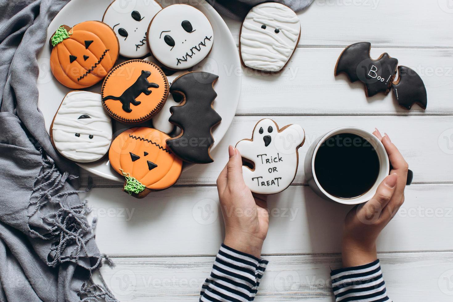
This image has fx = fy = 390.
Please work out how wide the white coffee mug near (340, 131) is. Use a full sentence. For the white coffee mug near (340, 131), the width is 8.7 cm.
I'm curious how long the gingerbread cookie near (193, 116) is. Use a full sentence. The true length of the gingerbread cookie near (193, 116), not its pixel size, is 10.7 cm.
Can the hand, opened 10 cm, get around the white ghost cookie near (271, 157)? Yes.
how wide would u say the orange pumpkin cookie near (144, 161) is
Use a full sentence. The orange pumpkin cookie near (144, 161) is roughly 8.4 cm across.
